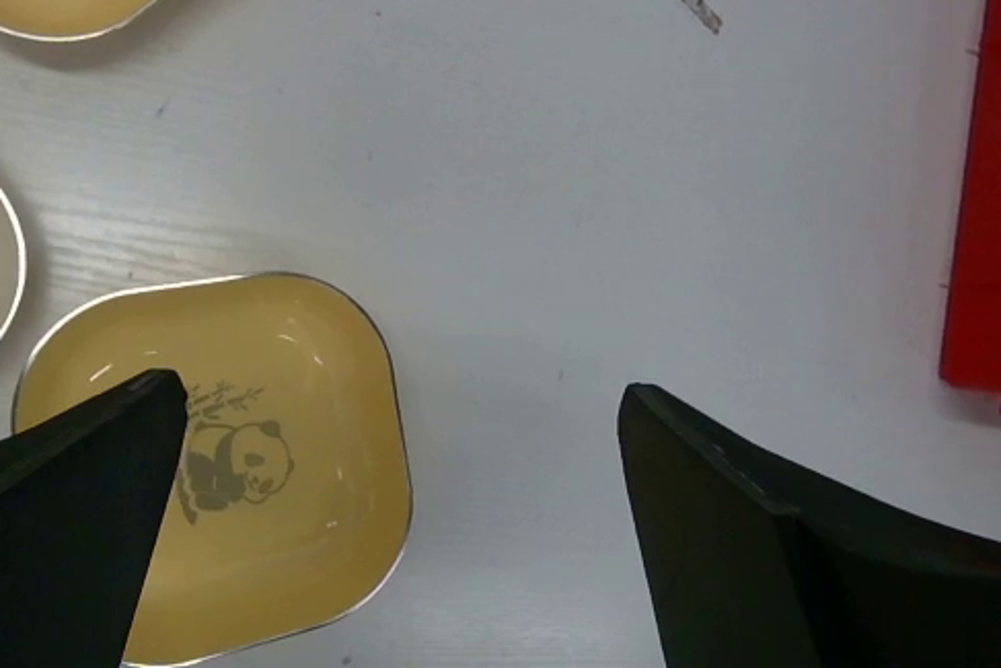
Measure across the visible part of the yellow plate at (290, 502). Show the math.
Actual size ≈ 14.3 cm
Edge pixels: (172, 285), (270, 638)
Size in the image = sqrt((270 - 172)^2 + (638 - 285)^2) = 366 px
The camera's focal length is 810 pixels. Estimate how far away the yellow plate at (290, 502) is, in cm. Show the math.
Distance = focal length * actual size / size in the image = 810 * 14.3 / 366 = 31.6 cm
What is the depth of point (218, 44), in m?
0.341
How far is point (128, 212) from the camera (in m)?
0.329
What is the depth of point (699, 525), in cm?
10.5
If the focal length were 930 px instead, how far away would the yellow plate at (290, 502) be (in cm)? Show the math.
Distance = focal length * actual size / size in the image = 930 * 14.3 / 366 = 36.3 cm
